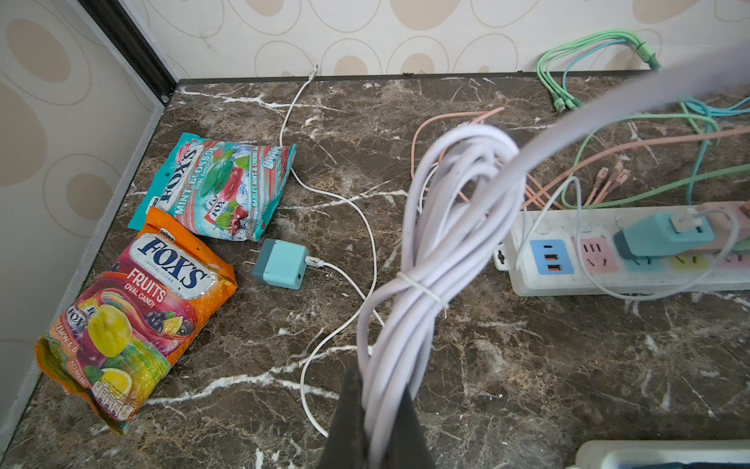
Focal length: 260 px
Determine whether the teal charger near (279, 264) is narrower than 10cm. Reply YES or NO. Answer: YES.
